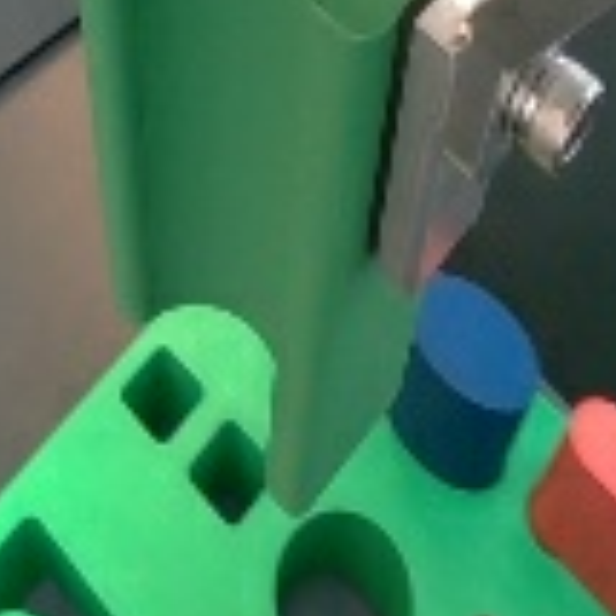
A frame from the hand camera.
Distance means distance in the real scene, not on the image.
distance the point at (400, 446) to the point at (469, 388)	0.052 m
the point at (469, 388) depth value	0.333 m
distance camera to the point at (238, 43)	0.149 m
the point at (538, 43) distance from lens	0.107 m
